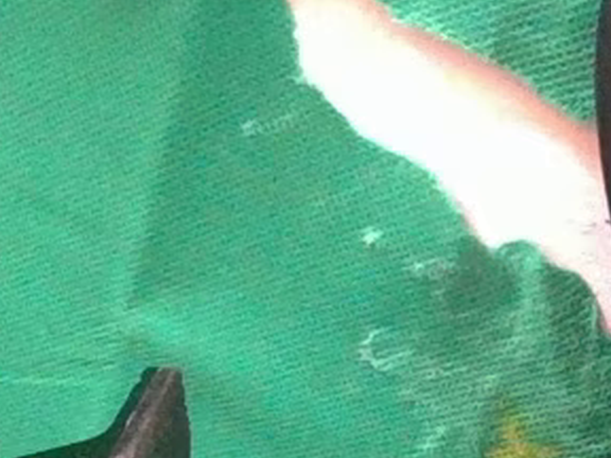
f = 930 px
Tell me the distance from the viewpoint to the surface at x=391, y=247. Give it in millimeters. ~162mm
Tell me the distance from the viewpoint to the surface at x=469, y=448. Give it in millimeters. ~168mm
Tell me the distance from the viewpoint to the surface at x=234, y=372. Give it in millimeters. ~185mm
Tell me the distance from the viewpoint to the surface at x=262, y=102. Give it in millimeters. ~164mm
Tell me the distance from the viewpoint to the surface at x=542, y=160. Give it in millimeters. ~147mm
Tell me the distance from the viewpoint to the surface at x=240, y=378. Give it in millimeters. ~184mm
